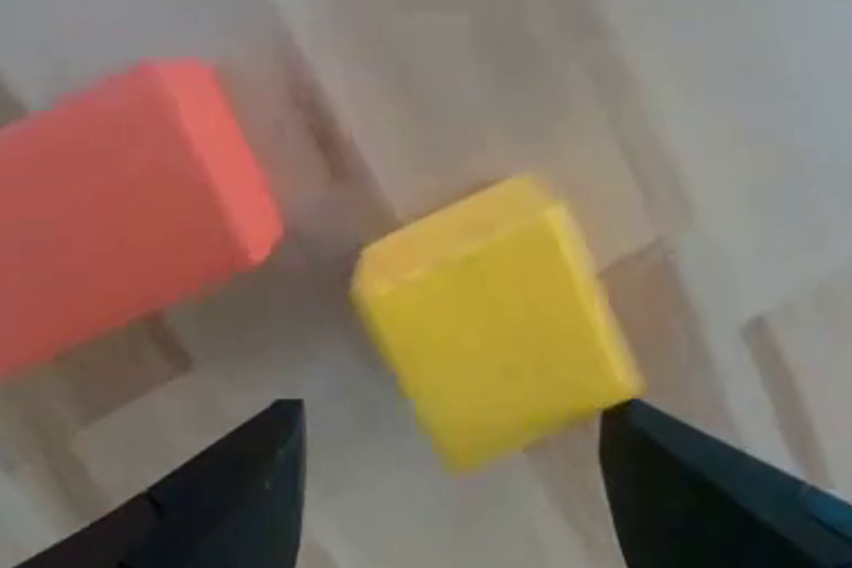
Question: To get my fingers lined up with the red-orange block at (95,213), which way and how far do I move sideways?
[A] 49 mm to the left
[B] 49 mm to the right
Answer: [A] 49 mm to the left

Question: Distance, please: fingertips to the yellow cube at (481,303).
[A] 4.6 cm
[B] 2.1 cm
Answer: [B] 2.1 cm

